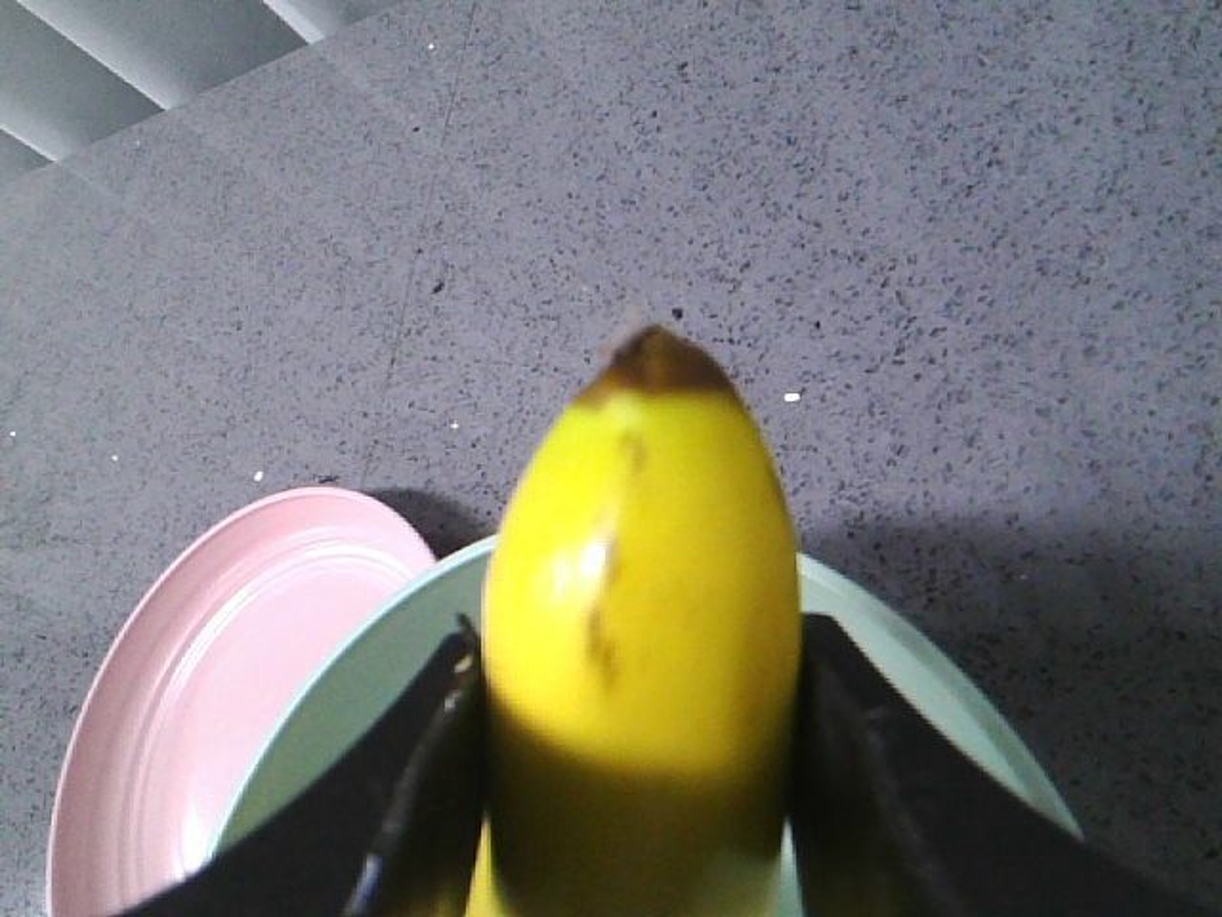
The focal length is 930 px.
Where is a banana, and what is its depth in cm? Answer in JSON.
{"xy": [642, 619], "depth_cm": 8.8}
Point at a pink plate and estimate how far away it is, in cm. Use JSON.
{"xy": [222, 644], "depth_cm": 39.0}
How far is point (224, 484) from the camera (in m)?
0.448
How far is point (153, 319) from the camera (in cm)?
55.3
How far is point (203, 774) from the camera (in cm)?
36.7
